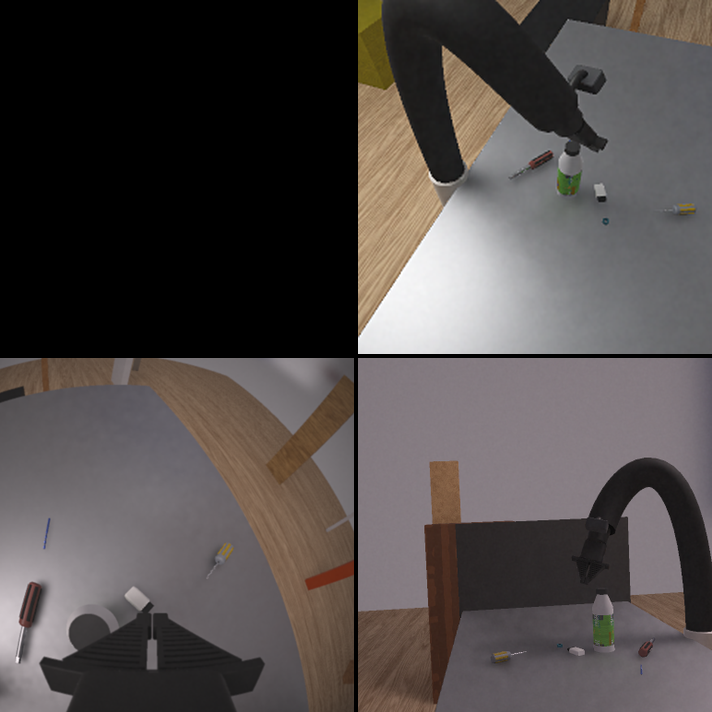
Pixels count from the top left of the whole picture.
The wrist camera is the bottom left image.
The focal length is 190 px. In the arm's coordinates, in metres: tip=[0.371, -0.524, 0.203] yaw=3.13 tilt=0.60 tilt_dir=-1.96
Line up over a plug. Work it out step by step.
Plug: pixel (139, 600)
Spot straight below the gripper: (124, 619)
Error right in the image: about 0.020 m
Error up in the image: about 0.028 m
Image right, in the arm's axes = (cos(yaw), sin(yaw)) = (cos(3.13), sin(3.13)) = (-1.000, 0.012)
Image up, in the arm's axes = (-sin(yaw), cos(yaw)) = (-0.012, -1.000)
Move = error right * image right + error up * image up = 0.020 * (-1.000, 0.012) + 0.028 * (-0.012, -1.000) = (-0.020, -0.028) m
Goal = tip + move = (0.371, -0.524) + (-0.020, -0.028) = (0.351, -0.552) m
Length of the move = sqrt((-0.020)^2 + (-0.028)^2) = 0.034 m
Already lined up (within 0.02 m)? 0.034 >= 0.02, so no
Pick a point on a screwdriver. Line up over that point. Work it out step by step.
Screwdriver: pixel (27, 614)
Spot straight below the gripper: (124, 619)
Error right in the image: about -0.140 m
Error up in the image: about -0.009 m, after correcting for the viewing angle (in raw pixels, the point is above the landing spot)
Image right, in the arm's axes = (cos(yaw), sin(yaw)) = (cos(3.13), sin(3.13)) = (-1.000, 0.012)
Image up, in the arm's axes = (-sin(yaw), cos(yaw)) = (-0.012, -1.000)
Move = error right * image right + error up * image up = -0.140 * (-1.000, 0.012) + (-0.009) * (-0.012, -1.000) = (0.140, 0.007) m
Goal = tip + move = (0.371, -0.524) + (0.140, 0.007) = (0.511, -0.517) m
Length of the move = sqrt(0.140^2 + 0.007^2) = 0.140 m
Already lined up (within 0.02 m)? 0.140 >= 0.02, so no
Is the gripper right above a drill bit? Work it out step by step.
Drill bit: pixel (46, 533)
Spot straight below the gripper: (124, 619)
Error right in the image: about -0.137 m
Error up in the image: about 0.124 m
Image right, in the arm's axes = (cos(yaw), sin(yaw)) = (cos(3.13), sin(3.13)) = (-1.000, 0.012)
Image up, in the arm's axes = (-sin(yaw), cos(yaw)) = (-0.012, -1.000)
Move = error right * image right + error up * image up = -0.137 * (-1.000, 0.012) + 0.124 * (-0.012, -1.000) = (0.136, -0.126) m
Goal = tip + move = (0.371, -0.524) + (0.136, -0.126) = (0.507, -0.650) m
Length of the move = sqrt(0.136^2 + (-0.126)^2) = 0.185 m
Lined up (within 0.02 m)? 0.185 >= 0.02, so no
